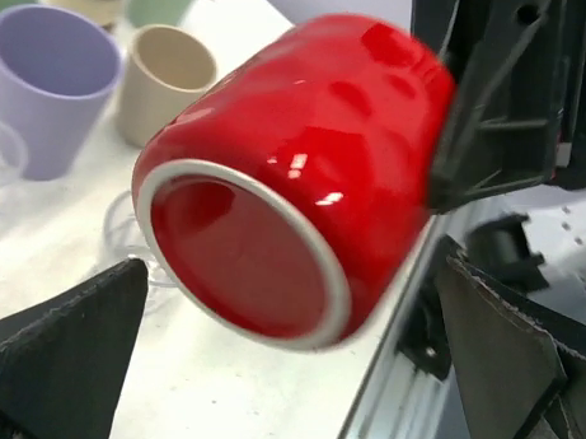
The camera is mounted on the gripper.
(1) If the robot collected items in top-down order as shown in the photo, which of the red mug or the lavender cup would be collected later?
(A) the lavender cup
(B) the red mug
Solution: (B) the red mug
(2) If this photo were rotated a full 360 degrees, would the red mug end up to the right or left of the lavender cup?
(A) left
(B) right
Solution: (B) right
(3) If this image were displayed mirrored, would the lavender cup show up on the left or right half?
(A) left
(B) right
Solution: (B) right
(4) Which of the lavender cup or the red mug could the wrist camera touch with a longer straight move?
(A) the lavender cup
(B) the red mug
Solution: (A) the lavender cup
